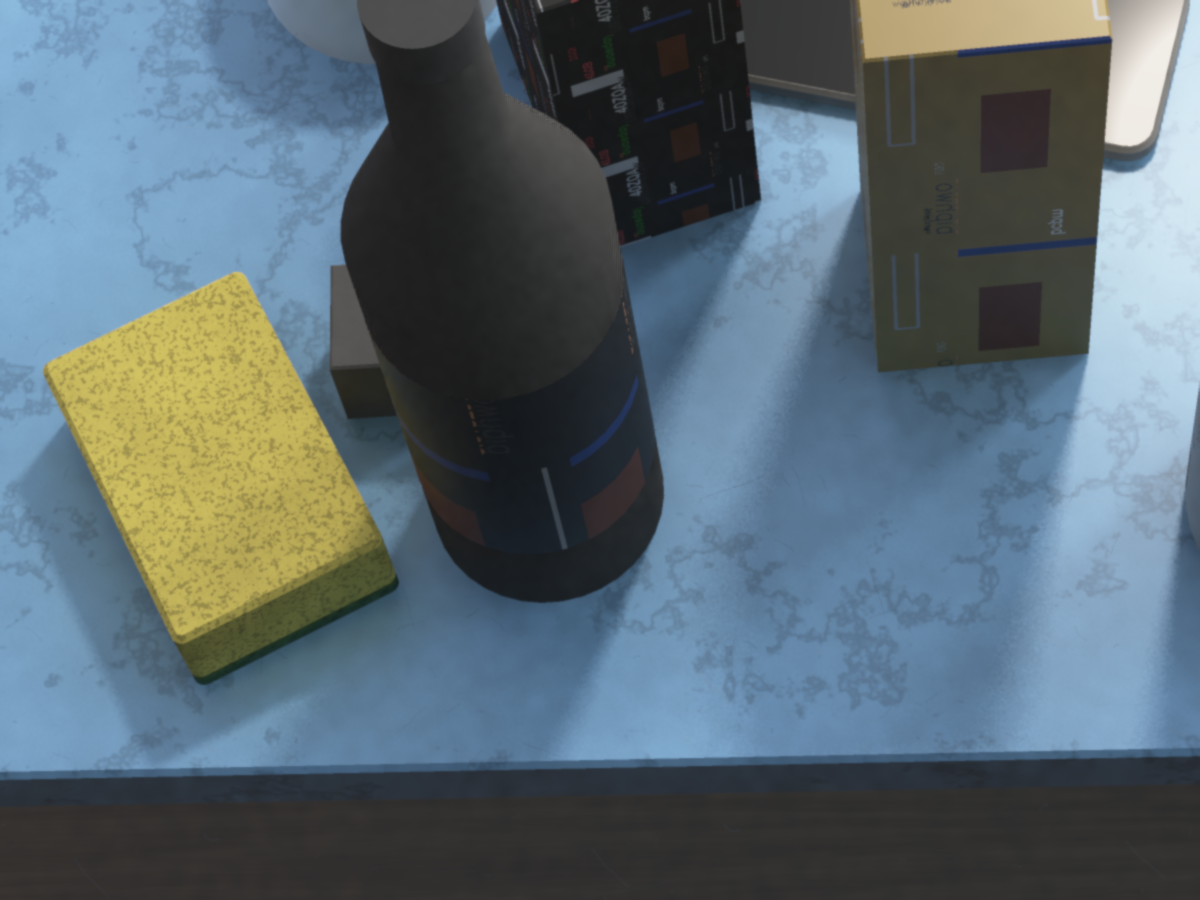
Determine whether the sponge near (221,478) is positioned at a distance of less than 2000mm from the camera.
yes

Determine whether the box near (980,175) is positioned at a distance of less than 1900mm from the camera.
yes

Determine whether the spot at (32,565) is positioned at a distance of less than 700mm from the camera.
no

